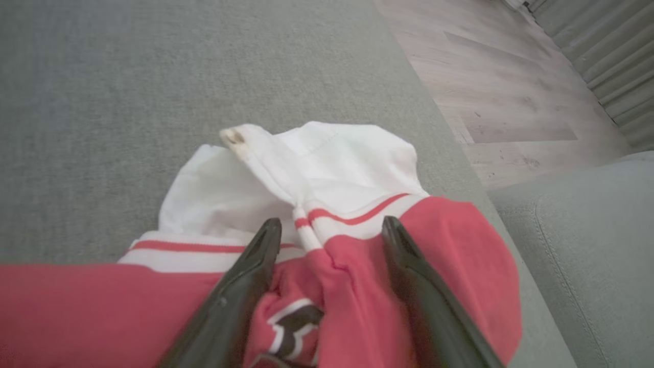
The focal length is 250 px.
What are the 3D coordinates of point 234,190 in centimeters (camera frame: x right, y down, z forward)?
(-4.2, -0.6, 11.3)

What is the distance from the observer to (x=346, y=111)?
19.8 cm

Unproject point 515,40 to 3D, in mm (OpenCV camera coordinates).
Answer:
(1437, -1263, 1860)

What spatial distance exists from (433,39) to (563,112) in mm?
1149

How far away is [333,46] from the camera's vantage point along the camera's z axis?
234 mm

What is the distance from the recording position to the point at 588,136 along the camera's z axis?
1668 millimetres

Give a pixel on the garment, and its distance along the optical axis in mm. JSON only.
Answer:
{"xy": [327, 163], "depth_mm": 159}

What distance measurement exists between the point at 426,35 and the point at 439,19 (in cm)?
30.0

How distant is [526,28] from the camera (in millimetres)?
2185

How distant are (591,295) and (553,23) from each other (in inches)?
138.68

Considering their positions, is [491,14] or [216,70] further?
[491,14]

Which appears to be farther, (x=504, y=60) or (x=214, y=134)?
(x=504, y=60)

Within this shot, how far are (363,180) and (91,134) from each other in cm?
14.7

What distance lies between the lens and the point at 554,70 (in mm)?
1995

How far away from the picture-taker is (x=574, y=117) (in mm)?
1690

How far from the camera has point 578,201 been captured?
0.392 meters

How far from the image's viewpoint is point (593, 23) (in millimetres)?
2209
